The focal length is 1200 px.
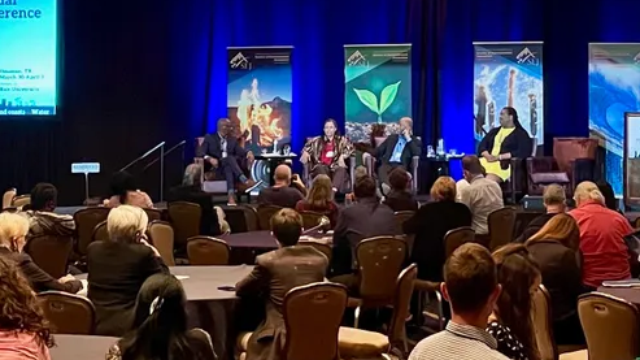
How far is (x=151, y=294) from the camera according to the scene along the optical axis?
4.31 m

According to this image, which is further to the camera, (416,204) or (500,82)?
(500,82)

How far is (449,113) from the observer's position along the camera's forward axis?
17542 mm

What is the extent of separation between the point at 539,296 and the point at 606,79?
1123cm

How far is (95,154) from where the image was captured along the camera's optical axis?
60.2 ft

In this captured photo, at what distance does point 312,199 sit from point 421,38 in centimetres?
743

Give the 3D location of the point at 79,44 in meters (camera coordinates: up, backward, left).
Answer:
(1.99, -18.33, 3.52)

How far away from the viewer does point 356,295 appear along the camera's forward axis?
854 centimetres

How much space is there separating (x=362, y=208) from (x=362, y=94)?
8761 mm

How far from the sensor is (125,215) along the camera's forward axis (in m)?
6.30

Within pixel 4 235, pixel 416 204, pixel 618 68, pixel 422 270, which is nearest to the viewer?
pixel 4 235

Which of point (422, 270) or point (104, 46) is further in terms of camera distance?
point (104, 46)

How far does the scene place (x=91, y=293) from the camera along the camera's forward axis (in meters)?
6.34

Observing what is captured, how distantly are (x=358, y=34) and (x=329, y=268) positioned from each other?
32.0 ft

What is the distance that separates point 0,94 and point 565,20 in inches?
322

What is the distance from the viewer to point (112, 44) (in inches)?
720

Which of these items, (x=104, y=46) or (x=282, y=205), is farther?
(x=104, y=46)

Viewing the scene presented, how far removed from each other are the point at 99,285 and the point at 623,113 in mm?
11736

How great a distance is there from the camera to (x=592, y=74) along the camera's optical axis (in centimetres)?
1678

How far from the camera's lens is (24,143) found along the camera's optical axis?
1832cm

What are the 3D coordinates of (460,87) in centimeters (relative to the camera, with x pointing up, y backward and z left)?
(135, -1759, -206)

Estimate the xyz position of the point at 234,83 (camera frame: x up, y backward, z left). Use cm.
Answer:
(141, -1791, 124)

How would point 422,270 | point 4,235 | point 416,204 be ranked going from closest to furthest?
point 4,235
point 422,270
point 416,204
